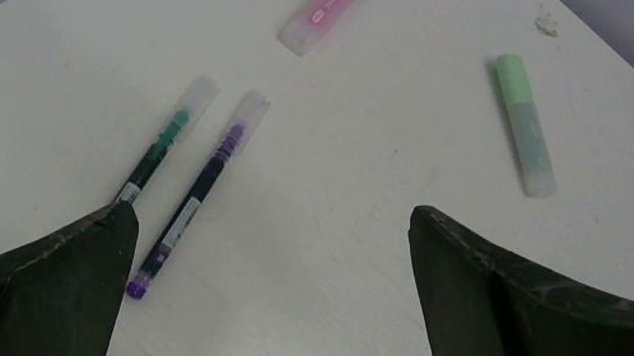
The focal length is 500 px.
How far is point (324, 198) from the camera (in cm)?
30.4
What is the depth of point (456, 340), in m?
0.11
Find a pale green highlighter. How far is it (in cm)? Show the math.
Pixel: (511, 71)
Endpoints: (508, 55), (543, 196)
Span in the image = sqrt((543 - 508)**2 + (196 - 55)**2) = 145 px
Actual span ~ 11.5 cm
Distance = focal length * actual span / span in the image = 500 * 11.5 / 145 = 39.7 cm
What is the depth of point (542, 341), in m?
0.07
